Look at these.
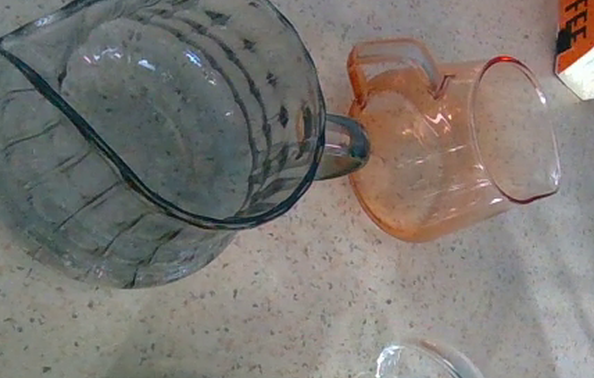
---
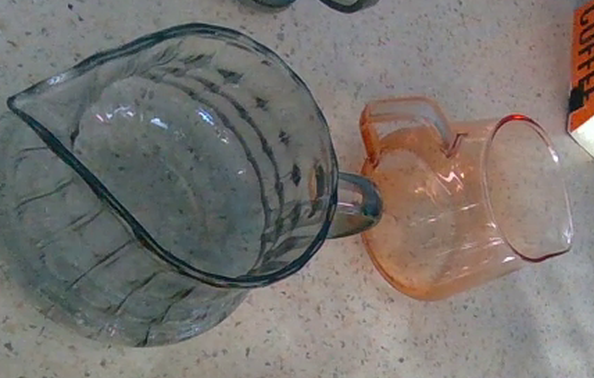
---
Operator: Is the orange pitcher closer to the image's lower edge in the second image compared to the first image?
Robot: yes
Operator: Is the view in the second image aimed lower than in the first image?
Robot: no
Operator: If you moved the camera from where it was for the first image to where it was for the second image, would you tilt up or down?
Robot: up
